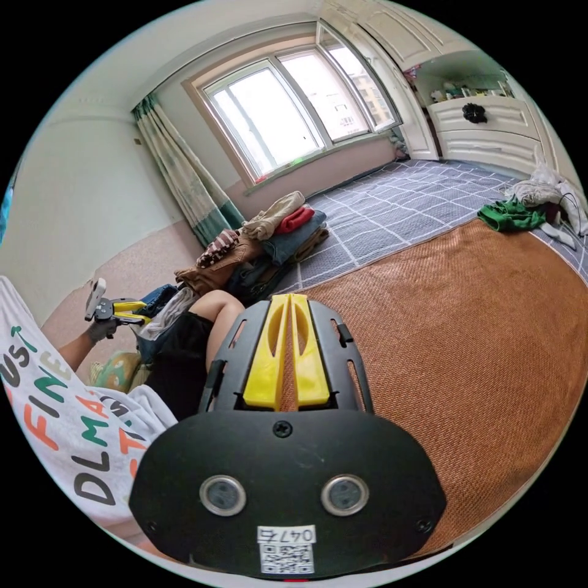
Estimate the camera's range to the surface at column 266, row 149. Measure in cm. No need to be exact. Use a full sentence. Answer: The surface at column 266, row 149 is at a depth of 152 cm.
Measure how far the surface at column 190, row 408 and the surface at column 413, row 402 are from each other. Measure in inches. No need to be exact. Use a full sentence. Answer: The distance from the surface at column 190, row 408 to the surface at column 413, row 402 is 14 in.
